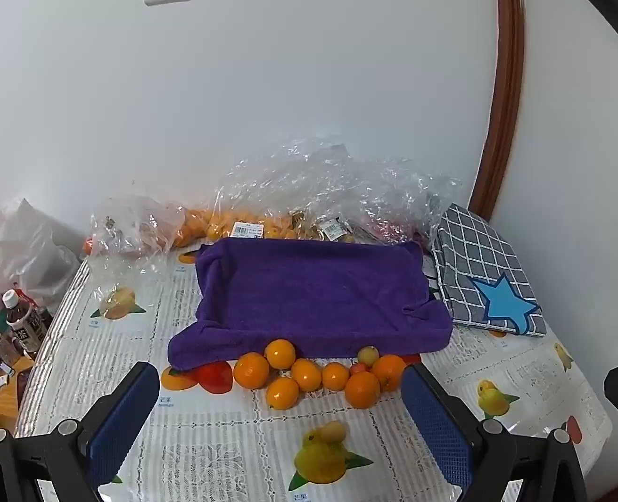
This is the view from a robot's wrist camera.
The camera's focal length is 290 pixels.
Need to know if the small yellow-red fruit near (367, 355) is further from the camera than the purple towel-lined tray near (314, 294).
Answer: No.
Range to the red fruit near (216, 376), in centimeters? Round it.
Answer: 29 cm.
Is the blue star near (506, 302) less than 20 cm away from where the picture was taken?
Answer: No.
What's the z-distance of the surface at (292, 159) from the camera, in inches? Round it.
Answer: 22 in.
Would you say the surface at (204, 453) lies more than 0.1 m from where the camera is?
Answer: Yes.
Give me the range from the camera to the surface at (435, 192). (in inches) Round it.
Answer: 20 in.
